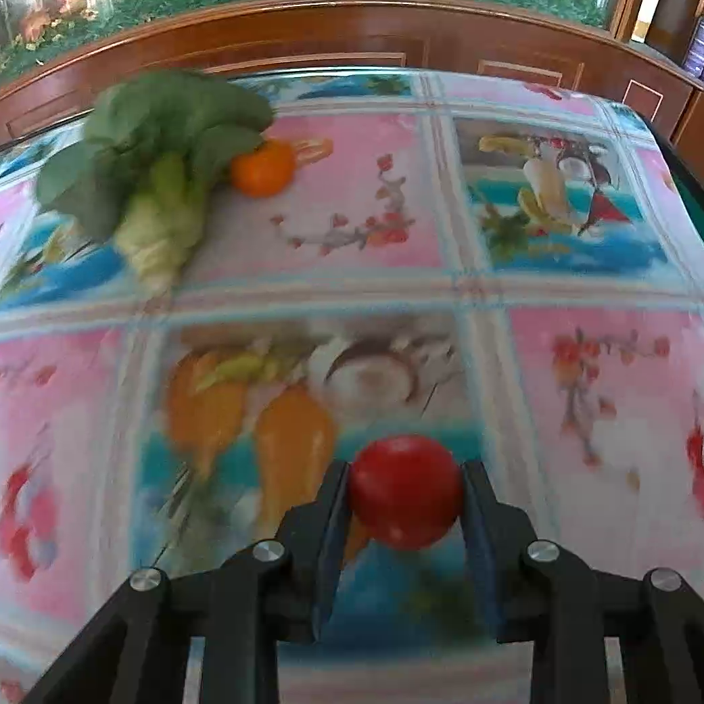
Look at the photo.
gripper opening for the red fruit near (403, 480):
2.9 cm
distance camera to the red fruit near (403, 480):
9.8 cm
